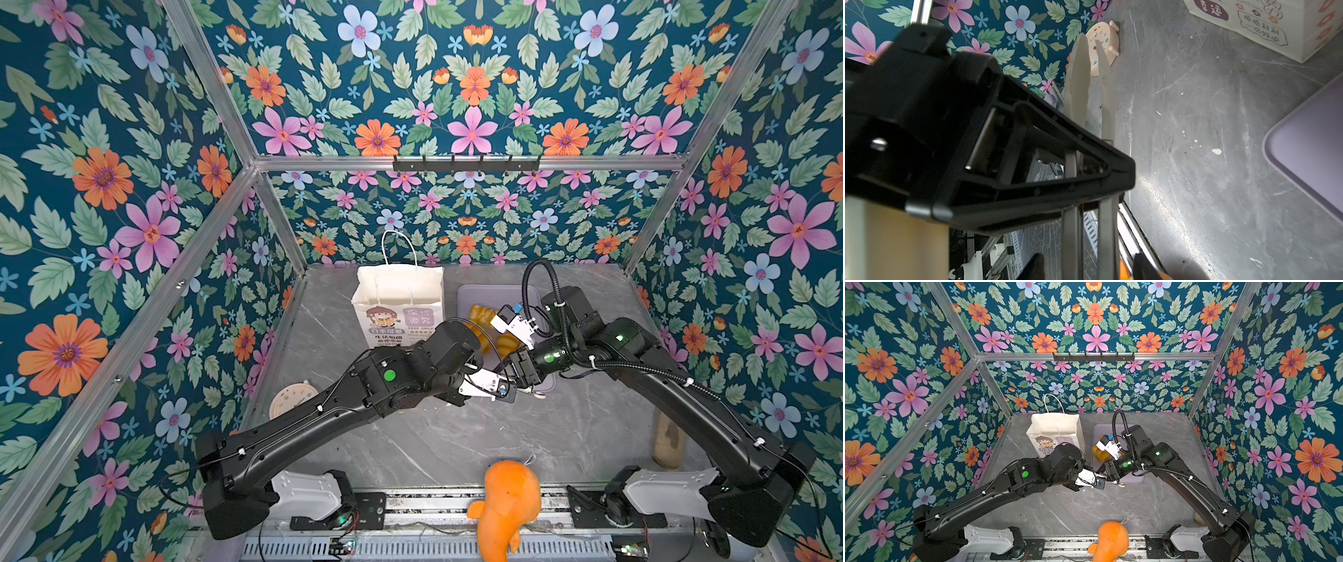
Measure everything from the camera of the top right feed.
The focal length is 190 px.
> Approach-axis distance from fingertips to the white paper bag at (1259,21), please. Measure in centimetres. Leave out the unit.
23.1
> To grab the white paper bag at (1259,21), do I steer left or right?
right
